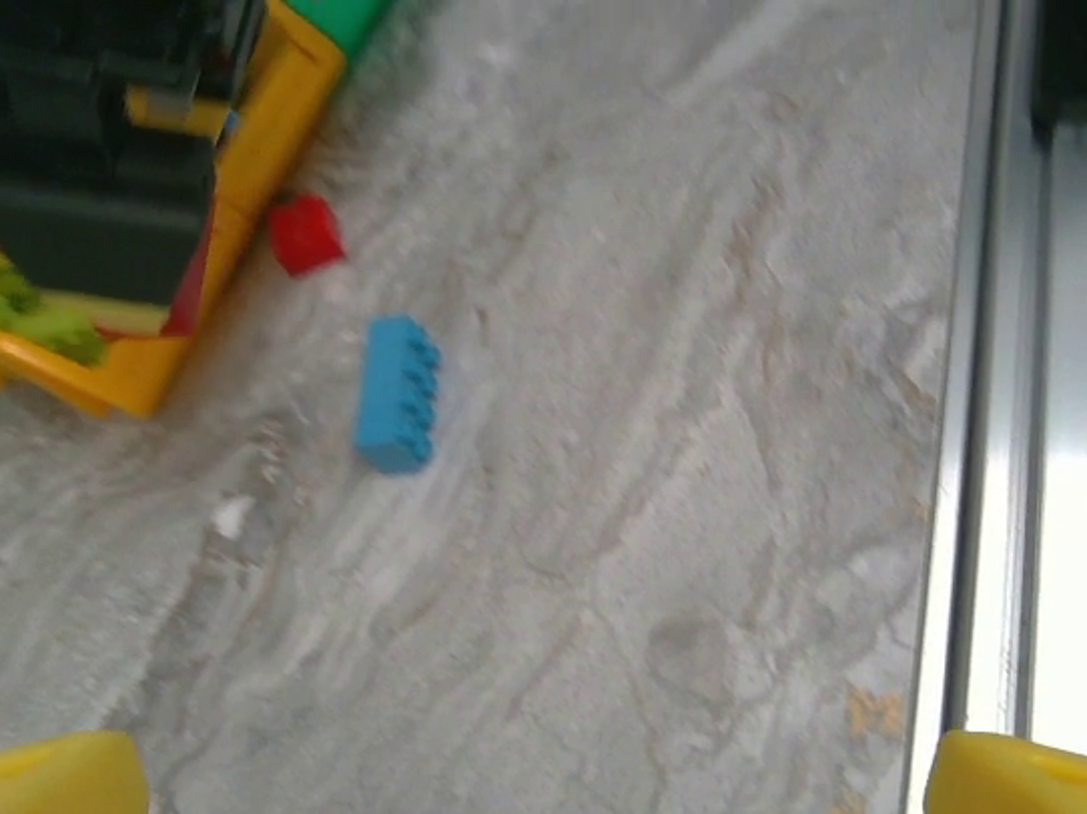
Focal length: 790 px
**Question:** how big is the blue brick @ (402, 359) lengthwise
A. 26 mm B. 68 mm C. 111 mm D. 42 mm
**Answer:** B

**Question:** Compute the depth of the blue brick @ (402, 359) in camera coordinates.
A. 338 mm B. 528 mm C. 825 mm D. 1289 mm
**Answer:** A

